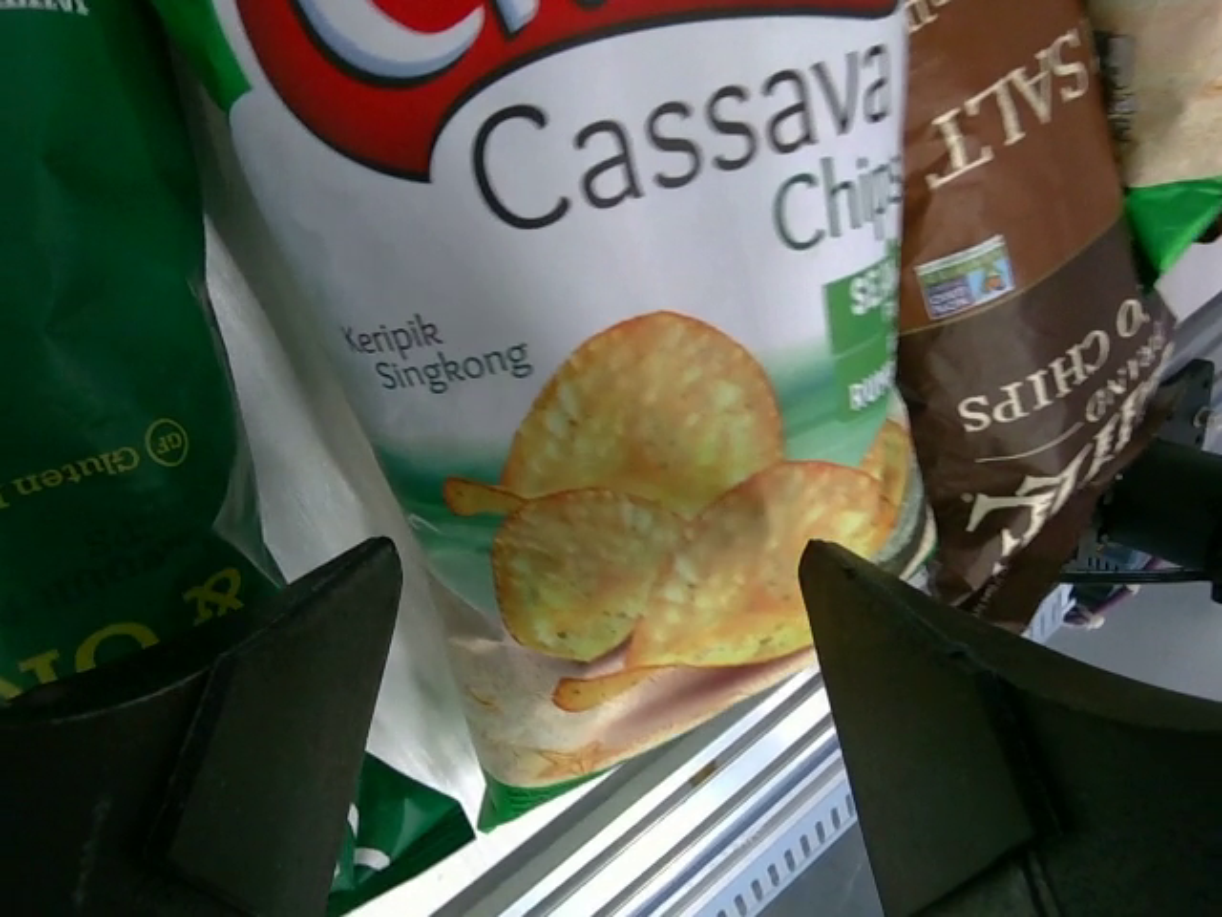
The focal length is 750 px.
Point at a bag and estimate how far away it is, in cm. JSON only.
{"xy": [604, 297], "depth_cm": 12.7}
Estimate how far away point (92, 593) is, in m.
0.12
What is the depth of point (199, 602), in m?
0.13
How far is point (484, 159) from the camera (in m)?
0.12
